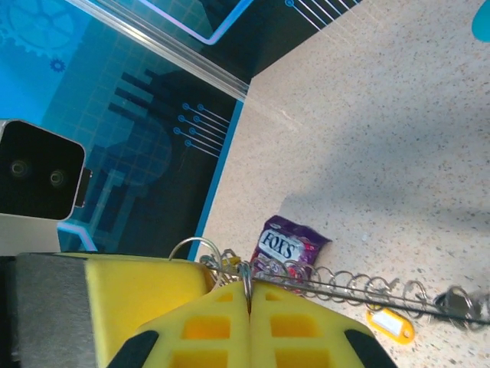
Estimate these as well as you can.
1. Locate the yellow tag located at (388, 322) first; is the purple sweet packet on its left or right side in the image?
A) left
B) right
A)
2. With respect to the picture, does the purple sweet packet head down or up to reach the yellow tag?
A) down
B) up
A)
3. The yellow tag is the target. Does the purple sweet packet need to go farther from the camera or closer to it to reach it? Pick one.
A) farther
B) closer
B)
4. Is the width of the yellow tag small enough for fingers that open to 4cm?
A) No
B) Yes
B)
